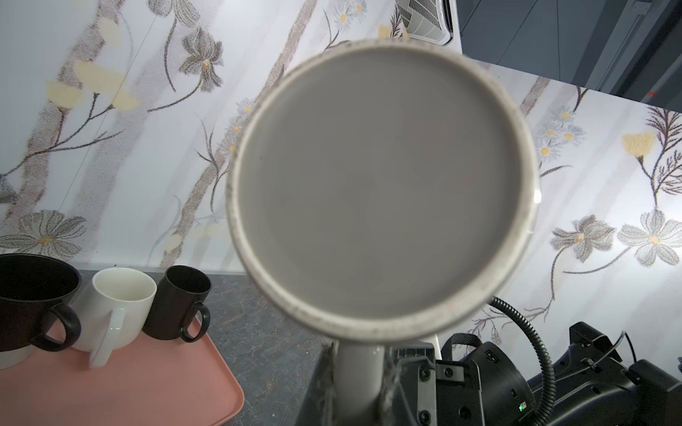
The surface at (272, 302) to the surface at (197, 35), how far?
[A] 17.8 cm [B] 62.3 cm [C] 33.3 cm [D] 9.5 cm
[B]
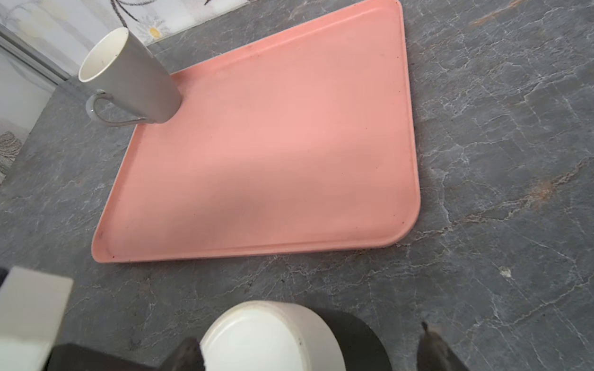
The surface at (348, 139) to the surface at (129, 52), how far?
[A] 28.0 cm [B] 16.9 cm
[A]
